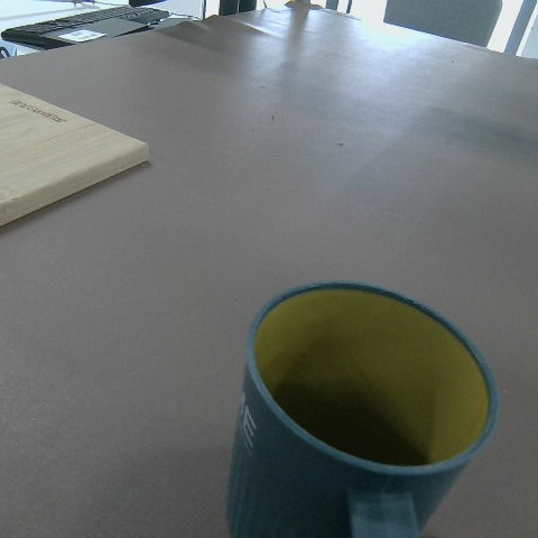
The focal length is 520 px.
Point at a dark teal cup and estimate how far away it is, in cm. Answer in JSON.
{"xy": [370, 402], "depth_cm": 21.7}
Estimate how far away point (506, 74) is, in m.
0.949
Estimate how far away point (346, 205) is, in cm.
45.9
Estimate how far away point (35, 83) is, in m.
0.605
